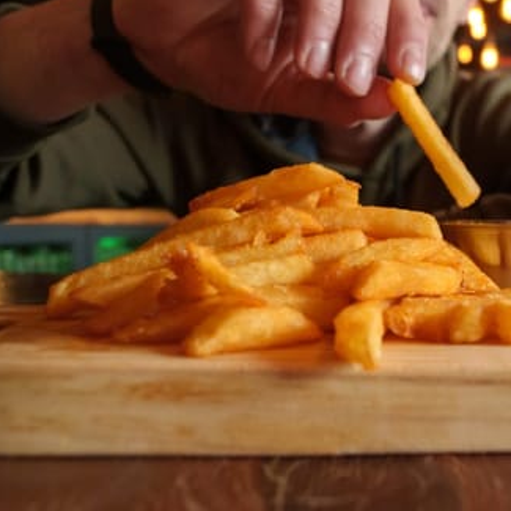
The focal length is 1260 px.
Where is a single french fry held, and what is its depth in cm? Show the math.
Position in the image: (434, 143)
Edges: (393, 80), (472, 203)
Span in the image = sqrt((472 - 393)^2 + (203 - 80)^2) = 146 px
Actual span: about 6.2 cm
Depth = focal length * actual span / span in the image = 1260 * 6.2 / 146 = 53.5 cm
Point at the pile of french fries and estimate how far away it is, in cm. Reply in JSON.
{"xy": [302, 277], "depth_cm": 48.0}
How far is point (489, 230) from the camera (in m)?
0.627
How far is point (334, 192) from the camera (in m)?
0.536
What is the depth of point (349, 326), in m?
0.435
